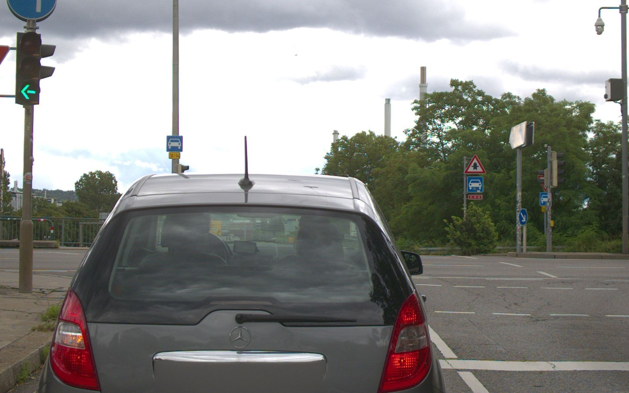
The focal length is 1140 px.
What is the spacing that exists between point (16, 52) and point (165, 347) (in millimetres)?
9971

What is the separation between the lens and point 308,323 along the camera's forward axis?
14.5 feet

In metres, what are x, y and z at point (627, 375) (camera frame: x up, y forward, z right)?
(-1.47, 9.41, 2.58)

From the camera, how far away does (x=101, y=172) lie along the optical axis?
15.1 feet

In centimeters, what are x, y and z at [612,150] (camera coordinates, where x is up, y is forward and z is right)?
(211, 5304, 1382)

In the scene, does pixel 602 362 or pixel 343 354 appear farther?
pixel 602 362

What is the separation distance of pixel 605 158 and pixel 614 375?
44.2 metres

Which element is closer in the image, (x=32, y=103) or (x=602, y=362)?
(x=602, y=362)

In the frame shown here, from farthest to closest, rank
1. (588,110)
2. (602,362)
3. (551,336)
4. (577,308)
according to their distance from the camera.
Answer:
1. (588,110)
2. (577,308)
3. (551,336)
4. (602,362)

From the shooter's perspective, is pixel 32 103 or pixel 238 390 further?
pixel 32 103

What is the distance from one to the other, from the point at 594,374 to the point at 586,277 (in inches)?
453

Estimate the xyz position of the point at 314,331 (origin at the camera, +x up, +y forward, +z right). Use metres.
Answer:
(-0.52, 4.44, 0.00)

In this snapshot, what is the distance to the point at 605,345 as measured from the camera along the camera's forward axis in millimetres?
11338

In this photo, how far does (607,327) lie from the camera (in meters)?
12.8

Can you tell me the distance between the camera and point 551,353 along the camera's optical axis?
1074cm

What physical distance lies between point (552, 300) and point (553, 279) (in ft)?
12.4

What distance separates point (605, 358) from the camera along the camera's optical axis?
1051 centimetres

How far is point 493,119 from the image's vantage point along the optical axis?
6937cm

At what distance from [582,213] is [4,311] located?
142 ft

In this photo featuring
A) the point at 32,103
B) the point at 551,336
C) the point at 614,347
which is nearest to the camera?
the point at 614,347

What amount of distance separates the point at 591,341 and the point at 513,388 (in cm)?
310

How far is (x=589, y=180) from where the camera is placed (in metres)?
52.1

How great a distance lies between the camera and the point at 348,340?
4.42 meters
